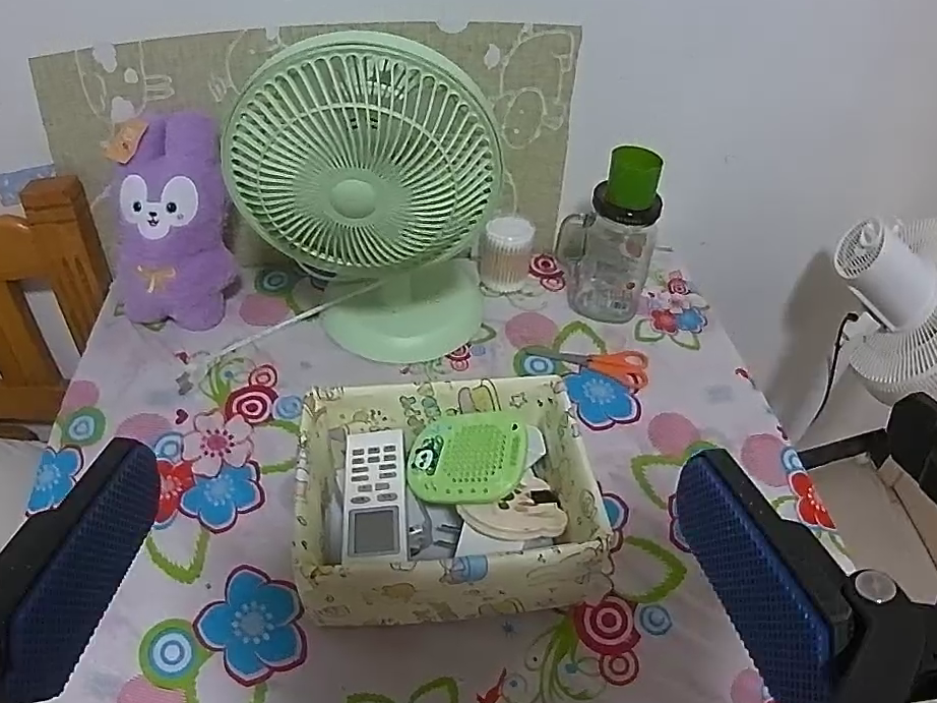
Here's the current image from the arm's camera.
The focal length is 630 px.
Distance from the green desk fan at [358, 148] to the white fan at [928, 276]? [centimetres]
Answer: Roughly 78.1cm.
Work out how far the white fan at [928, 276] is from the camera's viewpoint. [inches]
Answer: 25.3in.
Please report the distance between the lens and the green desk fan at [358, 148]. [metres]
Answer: It's roughly 0.425m from the lens.
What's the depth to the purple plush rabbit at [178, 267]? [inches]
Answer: Maybe 23.8in.
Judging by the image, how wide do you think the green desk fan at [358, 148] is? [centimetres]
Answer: About 21.3cm.
